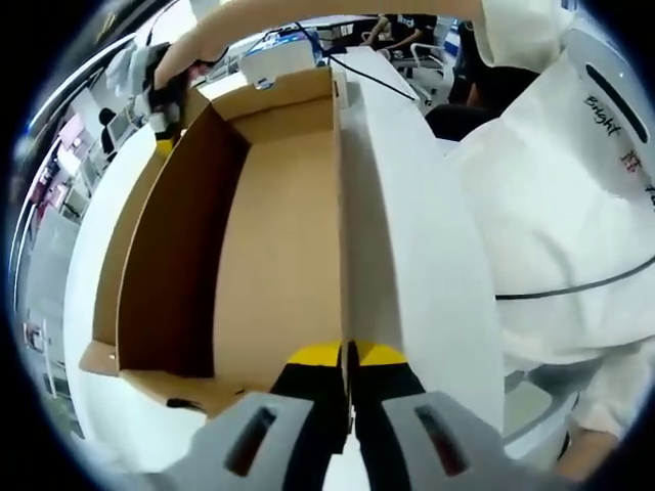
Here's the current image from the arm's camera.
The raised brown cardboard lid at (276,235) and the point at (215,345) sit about 11.8 centimetres from each other.
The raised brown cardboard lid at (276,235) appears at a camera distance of 19.2 centimetres.
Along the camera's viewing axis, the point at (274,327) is 15.8 centimetres out.
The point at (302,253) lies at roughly 18.1 centimetres from the camera.
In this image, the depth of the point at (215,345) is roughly 15.4 centimetres.
